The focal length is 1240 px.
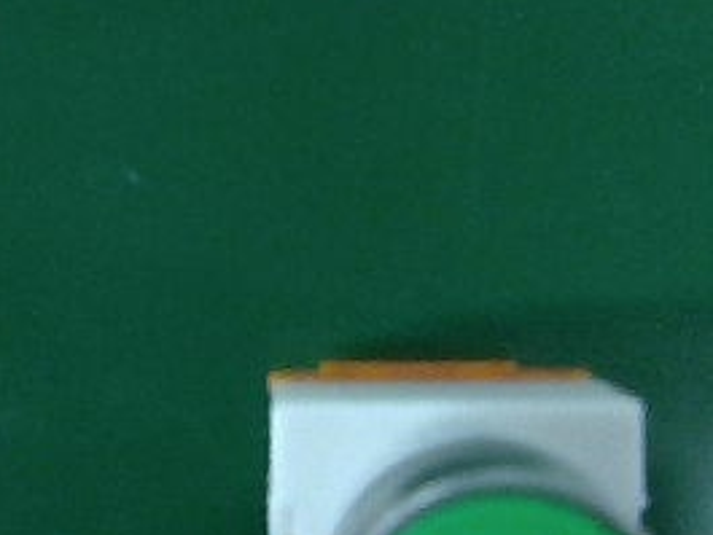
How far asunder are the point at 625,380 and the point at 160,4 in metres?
0.075

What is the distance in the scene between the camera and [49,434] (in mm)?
157

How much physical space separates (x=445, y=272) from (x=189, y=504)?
0.144 feet

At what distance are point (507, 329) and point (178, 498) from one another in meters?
0.047

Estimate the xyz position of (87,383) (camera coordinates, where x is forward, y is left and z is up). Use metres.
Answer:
(0.157, 0.034, -0.015)

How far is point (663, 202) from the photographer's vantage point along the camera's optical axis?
0.159 metres

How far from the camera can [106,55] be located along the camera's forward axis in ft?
0.506

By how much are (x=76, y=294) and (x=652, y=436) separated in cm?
7.4

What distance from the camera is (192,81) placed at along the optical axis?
6.10 inches

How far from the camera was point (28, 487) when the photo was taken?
0.158 meters

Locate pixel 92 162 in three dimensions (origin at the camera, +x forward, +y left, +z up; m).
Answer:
(0.155, 0.033, 0.013)

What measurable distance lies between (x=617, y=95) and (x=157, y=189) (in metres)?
0.058

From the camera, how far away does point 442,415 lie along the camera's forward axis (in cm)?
14.3

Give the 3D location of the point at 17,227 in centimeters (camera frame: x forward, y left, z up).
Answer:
(15.5, 4.3, 0.5)

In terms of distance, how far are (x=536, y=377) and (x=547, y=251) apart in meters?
0.016

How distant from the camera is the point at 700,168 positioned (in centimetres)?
15.9

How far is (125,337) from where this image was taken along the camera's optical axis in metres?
0.157

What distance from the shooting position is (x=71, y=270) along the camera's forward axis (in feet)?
0.511
